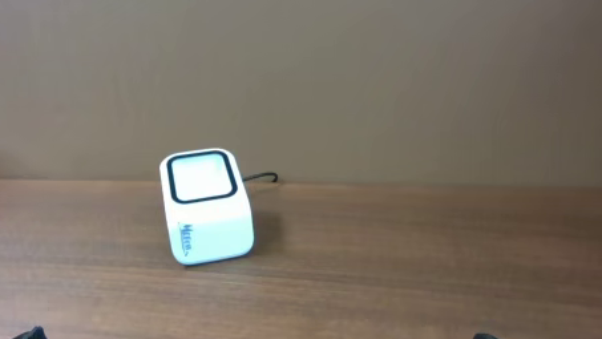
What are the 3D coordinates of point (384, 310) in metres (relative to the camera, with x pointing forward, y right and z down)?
(0.382, 0.073, 0.125)

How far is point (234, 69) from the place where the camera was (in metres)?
0.59

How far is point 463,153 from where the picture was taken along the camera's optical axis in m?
0.60

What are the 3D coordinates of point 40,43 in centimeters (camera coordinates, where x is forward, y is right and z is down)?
(59.9, -37.8, -18.4)

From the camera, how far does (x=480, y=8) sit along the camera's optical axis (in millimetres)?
532

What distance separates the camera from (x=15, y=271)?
0.44 m

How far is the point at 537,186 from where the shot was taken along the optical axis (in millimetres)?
608

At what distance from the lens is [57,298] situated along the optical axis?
0.40 metres

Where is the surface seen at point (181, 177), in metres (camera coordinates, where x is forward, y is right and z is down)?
(0.479, -0.136, 0.009)

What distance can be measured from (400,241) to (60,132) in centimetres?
53.6

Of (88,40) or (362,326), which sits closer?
(362,326)

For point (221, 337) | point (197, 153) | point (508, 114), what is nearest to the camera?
point (221, 337)

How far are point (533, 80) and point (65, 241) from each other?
0.60 m

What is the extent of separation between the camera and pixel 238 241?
1.496ft

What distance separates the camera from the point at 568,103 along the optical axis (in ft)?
1.85

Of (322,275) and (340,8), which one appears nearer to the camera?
(322,275)

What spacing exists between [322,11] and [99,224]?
0.39m

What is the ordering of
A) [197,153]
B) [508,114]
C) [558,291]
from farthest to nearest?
[508,114], [197,153], [558,291]

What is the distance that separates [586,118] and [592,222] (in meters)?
0.13

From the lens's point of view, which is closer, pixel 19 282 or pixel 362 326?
pixel 362 326

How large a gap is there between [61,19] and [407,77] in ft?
1.57

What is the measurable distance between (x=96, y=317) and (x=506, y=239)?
17.00 inches

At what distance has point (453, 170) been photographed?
0.61 meters
